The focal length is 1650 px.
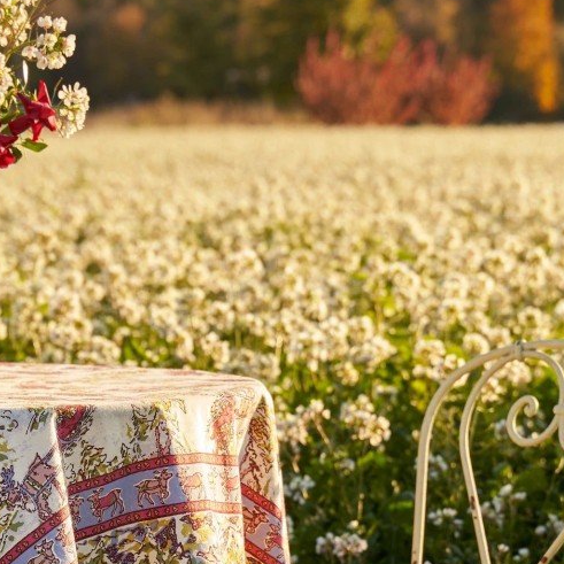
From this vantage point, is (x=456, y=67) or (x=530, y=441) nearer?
(x=530, y=441)

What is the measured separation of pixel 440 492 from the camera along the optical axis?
5.20m

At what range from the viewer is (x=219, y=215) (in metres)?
12.2

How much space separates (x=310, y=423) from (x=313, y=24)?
56.9 meters

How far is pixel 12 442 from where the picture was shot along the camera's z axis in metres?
2.70

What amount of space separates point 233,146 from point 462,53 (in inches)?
1706

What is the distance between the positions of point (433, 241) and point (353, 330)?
3488mm

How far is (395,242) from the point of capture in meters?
9.82

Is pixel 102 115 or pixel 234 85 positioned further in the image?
pixel 234 85

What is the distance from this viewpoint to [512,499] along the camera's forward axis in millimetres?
4946

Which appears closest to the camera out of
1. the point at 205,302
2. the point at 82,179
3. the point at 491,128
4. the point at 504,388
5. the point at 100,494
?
the point at 100,494

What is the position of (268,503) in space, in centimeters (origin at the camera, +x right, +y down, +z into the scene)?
(-3, 44, 330)

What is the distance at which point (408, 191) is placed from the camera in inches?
570

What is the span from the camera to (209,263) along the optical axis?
842 cm

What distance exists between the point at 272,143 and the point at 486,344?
775 inches

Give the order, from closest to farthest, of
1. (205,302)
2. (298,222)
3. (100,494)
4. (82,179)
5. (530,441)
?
(100,494) → (530,441) → (205,302) → (298,222) → (82,179)

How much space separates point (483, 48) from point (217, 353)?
62.4 meters

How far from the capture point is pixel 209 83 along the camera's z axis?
2332 inches

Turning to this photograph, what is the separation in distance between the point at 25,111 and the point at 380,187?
11797 mm

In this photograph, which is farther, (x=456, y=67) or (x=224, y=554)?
(x=456, y=67)

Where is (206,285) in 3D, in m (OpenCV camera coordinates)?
(-0.33, 0.01, 7.09)

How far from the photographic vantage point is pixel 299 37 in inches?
2404

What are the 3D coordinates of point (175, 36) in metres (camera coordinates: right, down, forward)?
(-3.81, -8.76, 59.02)
